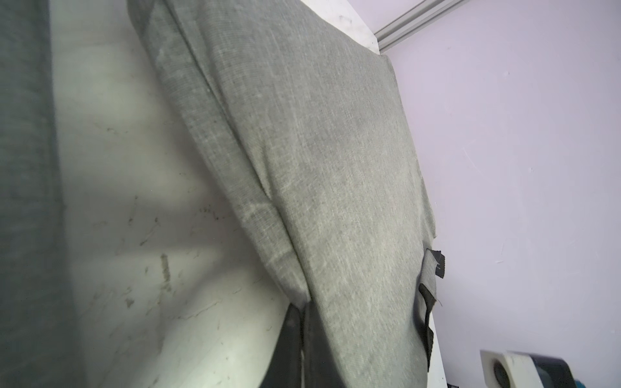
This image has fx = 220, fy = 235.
1. Which one is closer up, point (298, 300) or point (443, 295)?
Point (298, 300)
2. Order point (171, 153) and point (74, 258) by distance to the camera: which is closest?
Point (74, 258)
3. How far from the camera would you say point (231, 118) is?
3 inches
4. Work out how far point (127, 53) is from the camera's viewpoint.
4 inches
5. Less than 9 inches between the lens and point (385, 251)? (Y/N)
Y
6. Estimate the real-world distance between point (74, 258) and point (385, 251).
7 inches
